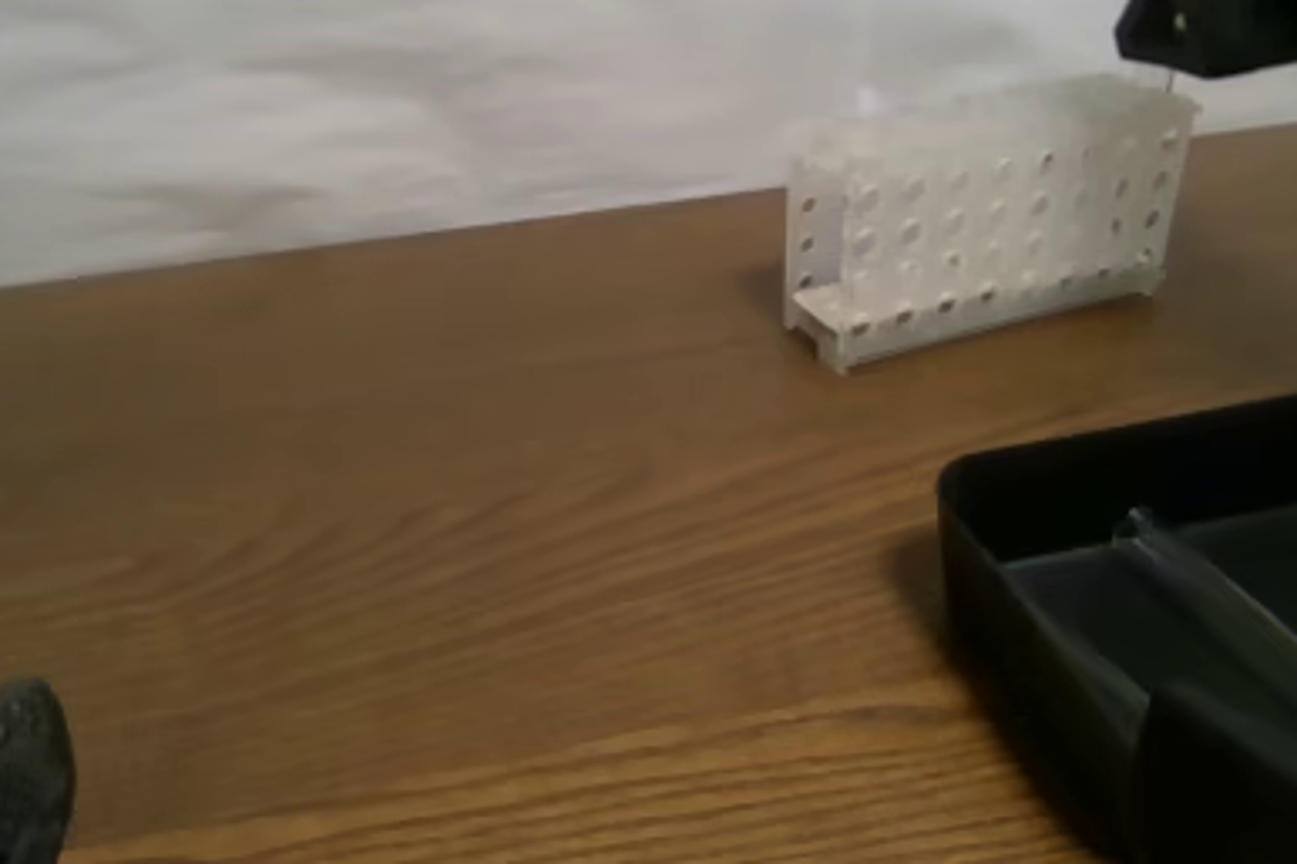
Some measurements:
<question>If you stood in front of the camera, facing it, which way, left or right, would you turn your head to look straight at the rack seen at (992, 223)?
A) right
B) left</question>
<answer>B)</answer>
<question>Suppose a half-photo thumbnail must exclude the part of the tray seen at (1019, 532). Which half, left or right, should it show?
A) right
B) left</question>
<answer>B)</answer>
